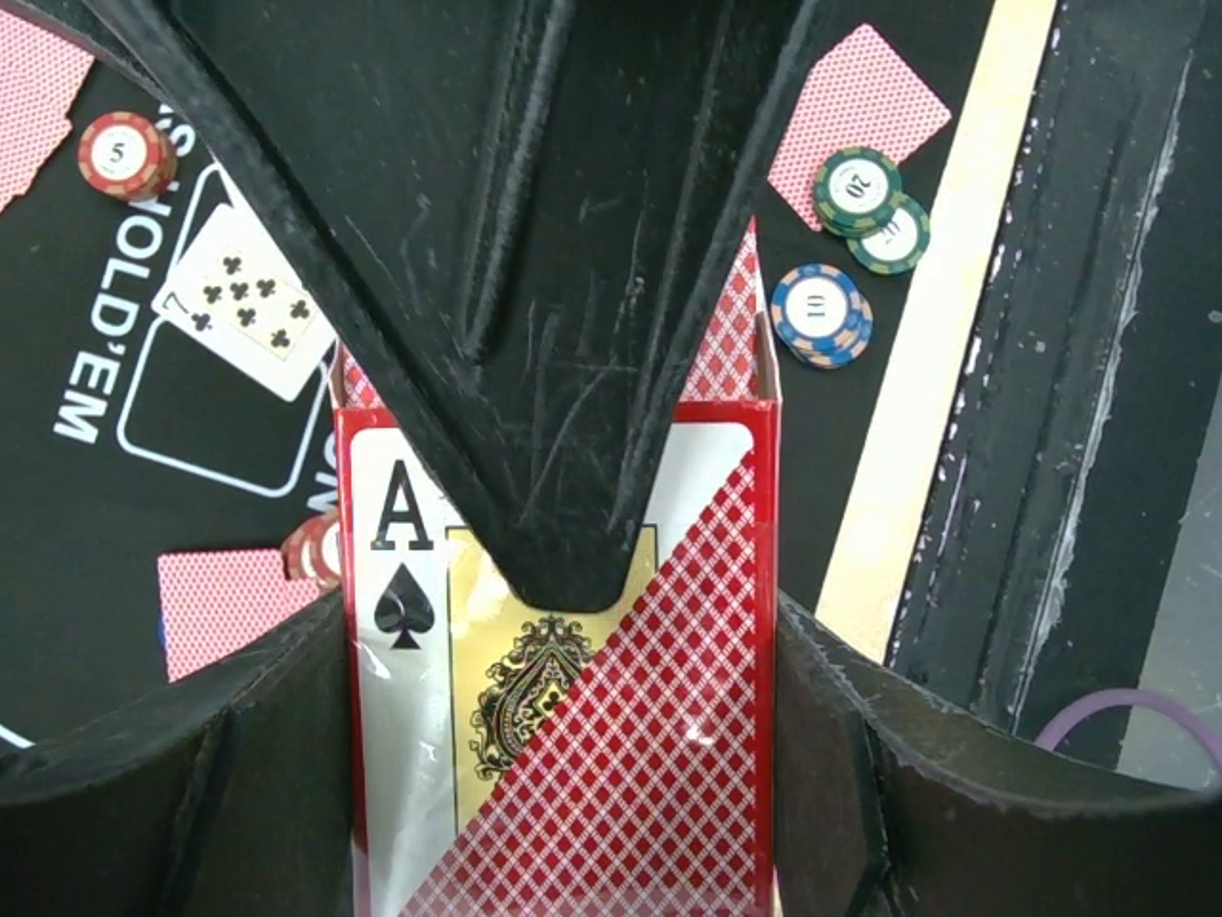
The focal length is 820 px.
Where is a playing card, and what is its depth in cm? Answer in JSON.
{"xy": [867, 106], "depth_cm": 39.3}
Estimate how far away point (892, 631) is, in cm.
37.8
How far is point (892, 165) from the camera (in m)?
0.38
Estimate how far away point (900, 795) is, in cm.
7.2
